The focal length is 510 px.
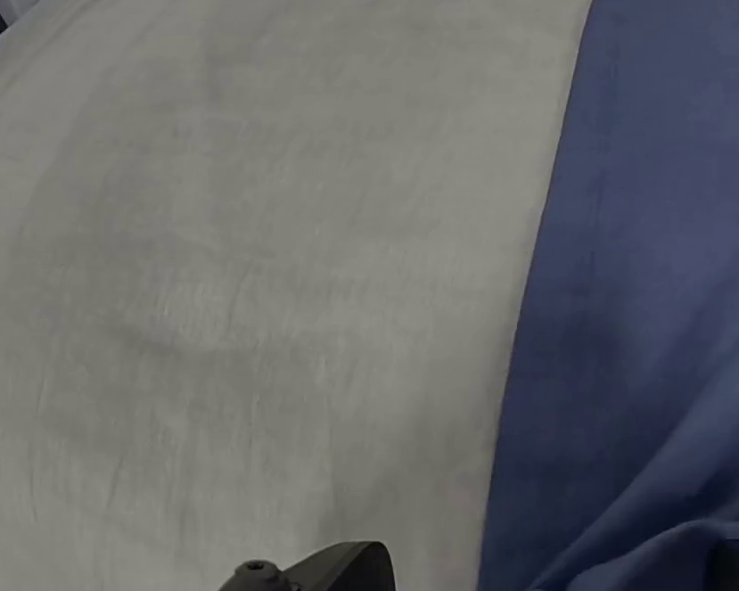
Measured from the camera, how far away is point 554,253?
16.2cm

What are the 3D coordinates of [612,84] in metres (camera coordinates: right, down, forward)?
(0.108, -0.103, 0.206)

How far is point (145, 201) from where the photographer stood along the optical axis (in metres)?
0.236

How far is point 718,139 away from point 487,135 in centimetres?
10.2

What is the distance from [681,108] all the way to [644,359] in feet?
0.442

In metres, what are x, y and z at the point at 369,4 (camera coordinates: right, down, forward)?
(-0.012, -0.185, 0.297)

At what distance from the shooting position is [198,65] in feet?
0.995

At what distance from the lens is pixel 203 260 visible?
0.202 meters

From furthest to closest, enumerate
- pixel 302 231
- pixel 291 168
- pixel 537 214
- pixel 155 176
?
pixel 155 176 → pixel 291 168 → pixel 302 231 → pixel 537 214

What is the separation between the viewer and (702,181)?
16.4cm

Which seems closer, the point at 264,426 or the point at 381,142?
the point at 264,426

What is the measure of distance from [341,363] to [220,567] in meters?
0.073

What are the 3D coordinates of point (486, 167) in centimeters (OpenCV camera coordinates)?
(4.4, -5.1, 19.2)

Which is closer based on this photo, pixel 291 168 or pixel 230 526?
pixel 230 526

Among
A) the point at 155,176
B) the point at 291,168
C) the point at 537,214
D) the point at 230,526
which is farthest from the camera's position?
the point at 155,176

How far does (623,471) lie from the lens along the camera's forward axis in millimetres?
117

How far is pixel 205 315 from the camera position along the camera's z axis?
186 millimetres

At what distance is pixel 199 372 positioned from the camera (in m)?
0.173

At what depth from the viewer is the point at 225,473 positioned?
15.0 centimetres

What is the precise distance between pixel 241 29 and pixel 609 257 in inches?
11.49

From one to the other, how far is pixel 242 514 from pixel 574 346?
113 millimetres

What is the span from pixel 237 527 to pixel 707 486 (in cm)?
13.7
